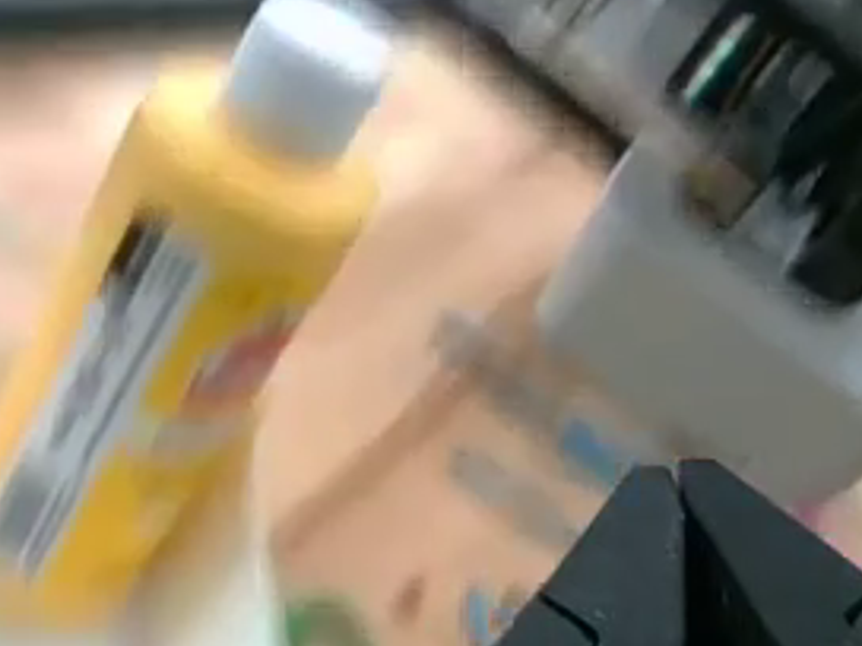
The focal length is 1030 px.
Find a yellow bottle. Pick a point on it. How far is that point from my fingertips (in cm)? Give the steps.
Where the fingertips would meet: pixel (668, 507), depth ≈ 11.0 cm
Yellow bottle: pixel (169, 318), depth ≈ 19.6 cm
Ahead = object depth - fingertip depth = 19.6 - 11.0 = 8.6 cm
Right of the fingertips ≈ -8.7 cm
Down from the fingertips ≈ -2.1 cm
Total distance = √(ahead² + right² + down²) = √(8.6² + (-8.7)² + (-2.1)²) = 12.4 cm
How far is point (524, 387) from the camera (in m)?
0.468
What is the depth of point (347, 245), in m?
0.206
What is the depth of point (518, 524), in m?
0.393
